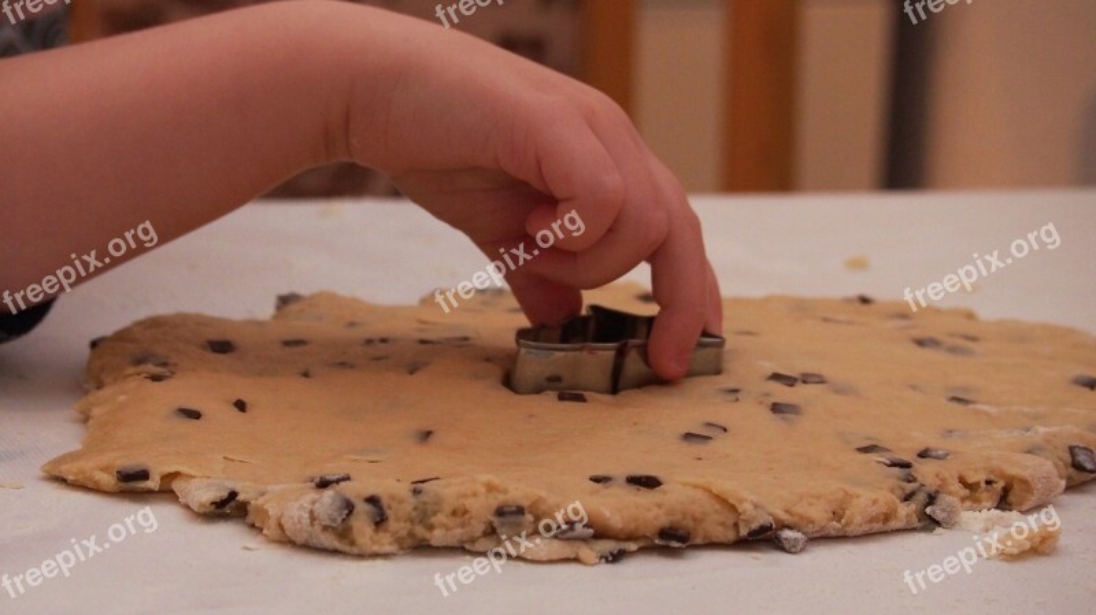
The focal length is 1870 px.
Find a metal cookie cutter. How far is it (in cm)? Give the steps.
Location: (598, 355)
Endpoints: (518, 358), (724, 344)
Span in pixels = √((724 - 518)² + (358 - 344)²) = 206 px
Physical span ≈ 5.5 cm
Depth = focal length × physical span / span in pixels = 1870 × 5.5 / 206 = 49.9 cm
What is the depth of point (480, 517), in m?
0.42
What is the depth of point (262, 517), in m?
0.43
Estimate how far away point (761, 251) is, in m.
0.73
